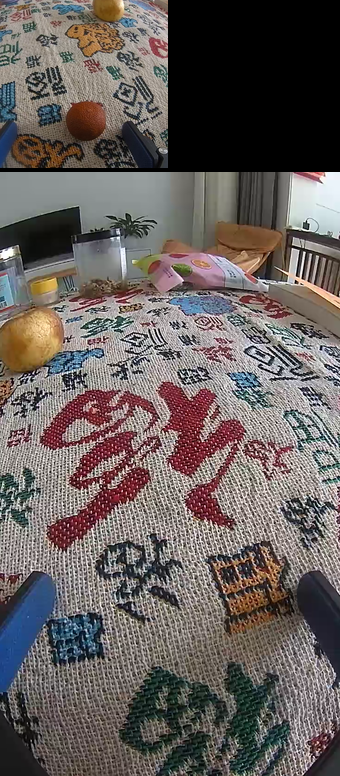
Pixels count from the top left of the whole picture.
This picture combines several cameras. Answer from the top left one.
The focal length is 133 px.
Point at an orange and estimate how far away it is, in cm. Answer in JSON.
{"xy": [86, 121], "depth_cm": 9.1}
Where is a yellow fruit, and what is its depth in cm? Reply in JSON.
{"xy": [108, 7], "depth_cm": 20.4}
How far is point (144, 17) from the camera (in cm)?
26.5
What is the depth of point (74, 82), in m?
0.145
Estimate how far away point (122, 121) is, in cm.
11.6
